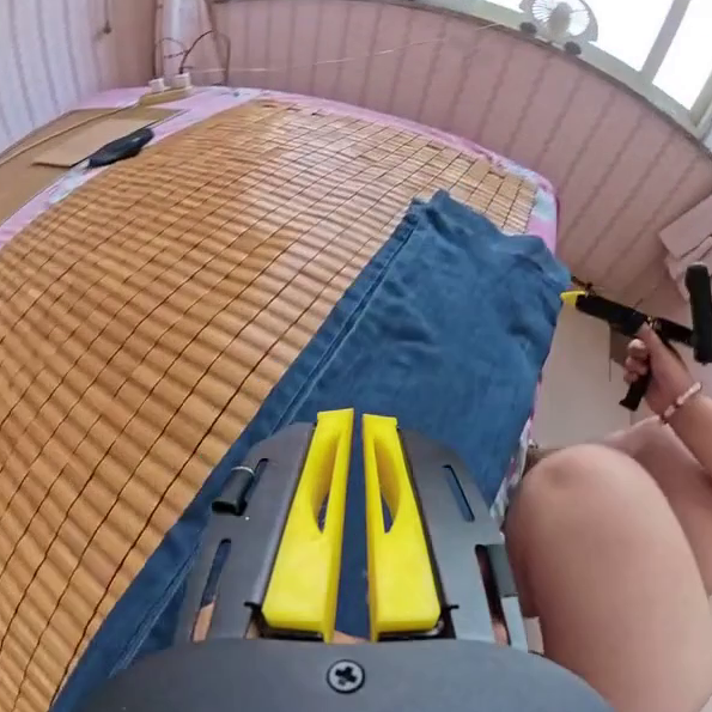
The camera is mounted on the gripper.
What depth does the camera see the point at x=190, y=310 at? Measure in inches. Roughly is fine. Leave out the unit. 16
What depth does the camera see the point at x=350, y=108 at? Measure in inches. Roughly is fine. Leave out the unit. 37
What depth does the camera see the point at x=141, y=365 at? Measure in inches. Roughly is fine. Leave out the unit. 14
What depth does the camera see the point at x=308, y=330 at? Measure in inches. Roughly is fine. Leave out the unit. 16
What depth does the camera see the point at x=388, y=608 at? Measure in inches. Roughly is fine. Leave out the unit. 2
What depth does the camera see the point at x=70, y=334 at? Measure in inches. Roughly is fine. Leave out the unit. 14
